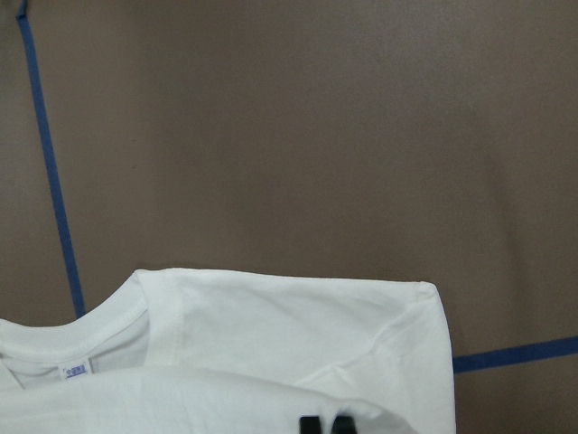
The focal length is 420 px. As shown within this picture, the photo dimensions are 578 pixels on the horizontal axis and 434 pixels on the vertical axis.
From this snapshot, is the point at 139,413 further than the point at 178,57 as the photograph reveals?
No

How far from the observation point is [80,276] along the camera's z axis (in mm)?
331

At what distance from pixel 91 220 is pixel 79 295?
0.198 ft

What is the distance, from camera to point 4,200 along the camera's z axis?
35.3cm

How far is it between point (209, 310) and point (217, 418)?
0.10 meters

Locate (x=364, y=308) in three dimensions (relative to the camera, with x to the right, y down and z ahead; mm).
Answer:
(49, 61, 275)

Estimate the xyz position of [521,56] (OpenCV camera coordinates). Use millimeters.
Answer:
(145, -99, 260)

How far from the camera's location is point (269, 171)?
0.972ft

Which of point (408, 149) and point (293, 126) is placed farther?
point (293, 126)

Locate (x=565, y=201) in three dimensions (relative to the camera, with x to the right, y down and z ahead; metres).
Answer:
(0.166, -0.009, 0.251)

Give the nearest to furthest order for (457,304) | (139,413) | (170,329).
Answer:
(139,413) < (457,304) < (170,329)

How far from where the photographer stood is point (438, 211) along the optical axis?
268 millimetres

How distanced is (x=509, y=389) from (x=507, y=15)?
23.2cm

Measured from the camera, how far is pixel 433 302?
262 mm

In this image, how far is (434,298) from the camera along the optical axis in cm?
26.2

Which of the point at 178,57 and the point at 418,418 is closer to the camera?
the point at 418,418

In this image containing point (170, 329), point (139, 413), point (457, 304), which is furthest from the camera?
point (170, 329)

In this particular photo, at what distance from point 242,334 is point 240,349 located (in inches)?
0.43

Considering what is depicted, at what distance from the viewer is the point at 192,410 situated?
0.22 m

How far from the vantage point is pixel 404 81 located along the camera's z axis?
0.28 metres

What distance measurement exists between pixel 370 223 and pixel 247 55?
0.493 ft

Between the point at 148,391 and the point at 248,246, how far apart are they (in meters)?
0.11

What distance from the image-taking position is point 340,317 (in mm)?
278
